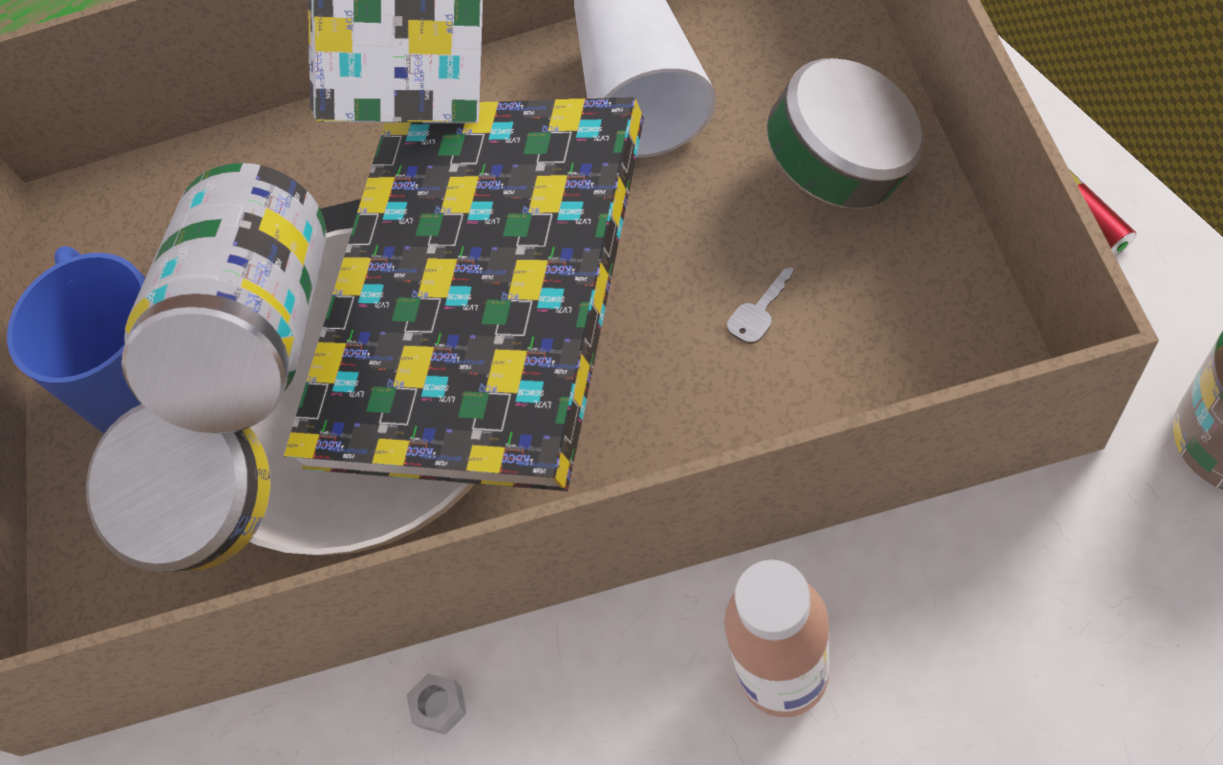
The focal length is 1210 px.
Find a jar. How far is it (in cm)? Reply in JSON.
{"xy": [226, 300], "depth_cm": 54.4}
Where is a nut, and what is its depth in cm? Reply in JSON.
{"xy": [422, 696], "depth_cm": 62.5}
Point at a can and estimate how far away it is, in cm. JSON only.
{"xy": [845, 133], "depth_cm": 66.1}
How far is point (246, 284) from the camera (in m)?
0.555
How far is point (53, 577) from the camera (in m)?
0.696
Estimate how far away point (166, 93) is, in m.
0.796
